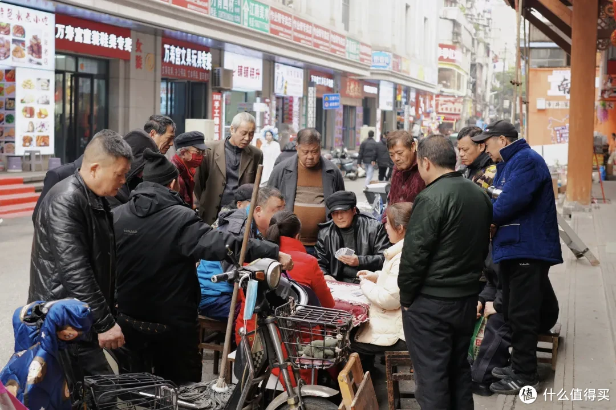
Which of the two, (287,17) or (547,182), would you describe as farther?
(287,17)

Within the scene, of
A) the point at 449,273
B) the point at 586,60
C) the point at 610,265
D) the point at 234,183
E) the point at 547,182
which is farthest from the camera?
the point at 586,60

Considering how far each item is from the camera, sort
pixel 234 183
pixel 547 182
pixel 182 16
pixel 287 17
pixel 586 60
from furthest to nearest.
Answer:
pixel 287 17 → pixel 182 16 → pixel 586 60 → pixel 234 183 → pixel 547 182

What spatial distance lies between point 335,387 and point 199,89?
20159 millimetres

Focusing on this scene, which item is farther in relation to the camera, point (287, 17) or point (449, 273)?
point (287, 17)

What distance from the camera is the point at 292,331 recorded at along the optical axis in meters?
3.88

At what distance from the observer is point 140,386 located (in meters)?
3.72

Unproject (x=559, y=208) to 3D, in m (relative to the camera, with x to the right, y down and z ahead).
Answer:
(5.34, 0.08, 15.16)

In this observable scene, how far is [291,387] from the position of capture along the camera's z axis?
3.80 metres

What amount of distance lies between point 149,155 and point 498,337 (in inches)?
112

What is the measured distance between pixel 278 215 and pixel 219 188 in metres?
2.79

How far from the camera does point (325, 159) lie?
23.4 feet

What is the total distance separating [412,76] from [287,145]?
120 ft

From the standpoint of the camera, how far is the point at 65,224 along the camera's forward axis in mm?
3584

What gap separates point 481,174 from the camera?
21.7 ft

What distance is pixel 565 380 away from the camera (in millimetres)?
5262

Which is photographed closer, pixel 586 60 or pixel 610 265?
pixel 610 265

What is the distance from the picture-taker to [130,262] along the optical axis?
176 inches

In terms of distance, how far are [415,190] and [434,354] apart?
2.52m

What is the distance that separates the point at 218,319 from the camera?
17.5 ft

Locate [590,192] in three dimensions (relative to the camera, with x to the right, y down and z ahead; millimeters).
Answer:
(5832, -259, 14758)

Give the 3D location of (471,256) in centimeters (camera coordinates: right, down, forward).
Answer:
(92, 29, 402)

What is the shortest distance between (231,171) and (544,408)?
160 inches
